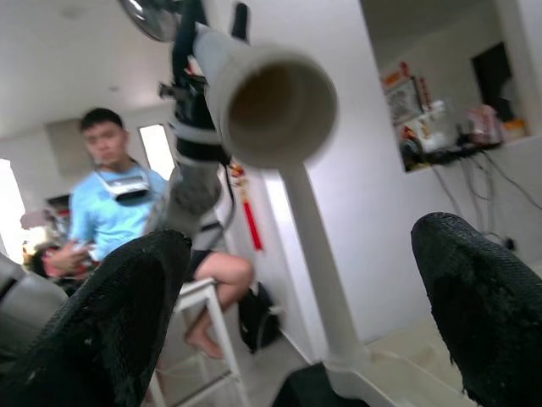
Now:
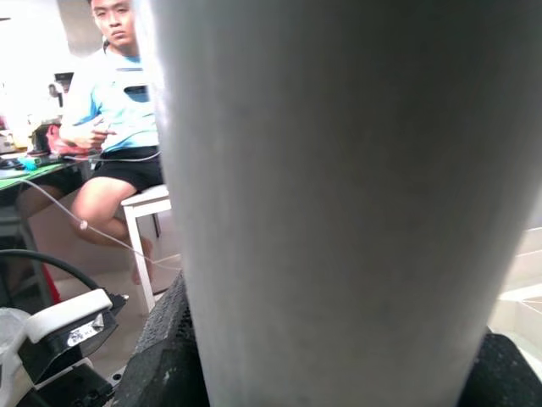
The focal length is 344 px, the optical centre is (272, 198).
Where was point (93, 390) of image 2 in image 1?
out of view
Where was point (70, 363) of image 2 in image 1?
out of view
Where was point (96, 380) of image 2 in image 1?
out of view
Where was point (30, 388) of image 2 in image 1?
out of view
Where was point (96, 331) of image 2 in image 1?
out of view
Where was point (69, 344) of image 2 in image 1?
out of view
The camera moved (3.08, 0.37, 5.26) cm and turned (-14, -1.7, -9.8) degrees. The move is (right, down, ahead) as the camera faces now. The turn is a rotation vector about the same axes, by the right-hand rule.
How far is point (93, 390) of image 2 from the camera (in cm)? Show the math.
Match in image 1: out of view, so can't triangulate
Depth by eye: about 21.9 cm
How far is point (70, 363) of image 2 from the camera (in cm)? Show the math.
Match in image 1: out of view, so can't triangulate
Depth by eye: about 21.7 cm
